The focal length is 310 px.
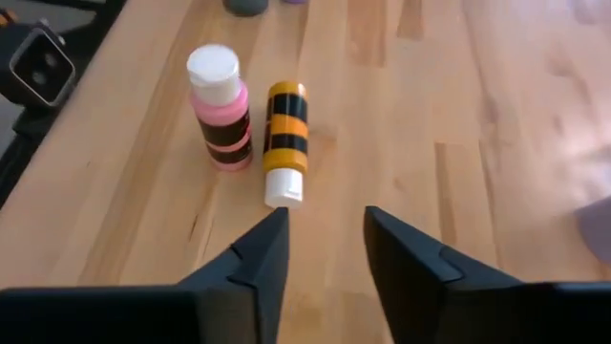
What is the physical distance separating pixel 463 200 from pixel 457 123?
0.078 metres

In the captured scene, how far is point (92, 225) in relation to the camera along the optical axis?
0.709ft

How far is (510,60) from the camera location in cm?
33.6

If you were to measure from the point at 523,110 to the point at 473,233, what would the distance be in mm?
153

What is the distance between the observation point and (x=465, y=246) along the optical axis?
0.775ft

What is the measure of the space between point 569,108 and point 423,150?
178 mm

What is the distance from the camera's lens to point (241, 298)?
51 mm

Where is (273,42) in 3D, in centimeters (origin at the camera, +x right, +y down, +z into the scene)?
(-3.1, -12.9, 31.3)

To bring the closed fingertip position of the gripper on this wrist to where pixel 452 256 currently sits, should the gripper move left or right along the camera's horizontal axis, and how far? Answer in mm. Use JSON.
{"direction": "right", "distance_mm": 23}

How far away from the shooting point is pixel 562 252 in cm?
24.1

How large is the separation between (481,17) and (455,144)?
19.7cm

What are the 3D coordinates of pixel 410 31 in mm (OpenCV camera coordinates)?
(120, -154, 342)

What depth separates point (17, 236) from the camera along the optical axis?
20.8cm

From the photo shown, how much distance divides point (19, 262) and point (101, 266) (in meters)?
0.052

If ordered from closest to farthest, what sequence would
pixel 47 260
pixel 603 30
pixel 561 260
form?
pixel 47 260 → pixel 561 260 → pixel 603 30

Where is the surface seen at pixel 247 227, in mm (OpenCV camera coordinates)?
(-41, 43, 227)

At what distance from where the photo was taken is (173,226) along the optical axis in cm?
22.1

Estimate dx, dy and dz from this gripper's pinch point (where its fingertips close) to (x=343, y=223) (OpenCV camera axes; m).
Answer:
(0.019, 0.022, 0.126)

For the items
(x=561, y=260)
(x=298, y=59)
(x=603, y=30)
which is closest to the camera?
(x=561, y=260)

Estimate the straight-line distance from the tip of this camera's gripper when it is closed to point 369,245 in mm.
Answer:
16

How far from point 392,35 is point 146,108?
10.26 inches

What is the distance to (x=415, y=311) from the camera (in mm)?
69

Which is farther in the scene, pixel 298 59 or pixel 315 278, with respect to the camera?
pixel 298 59

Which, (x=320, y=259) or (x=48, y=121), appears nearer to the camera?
(x=320, y=259)

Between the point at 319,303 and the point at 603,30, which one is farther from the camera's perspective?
the point at 603,30

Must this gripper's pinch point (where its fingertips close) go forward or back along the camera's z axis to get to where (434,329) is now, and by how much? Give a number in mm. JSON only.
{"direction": "back", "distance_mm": 48}

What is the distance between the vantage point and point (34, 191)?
22.2cm
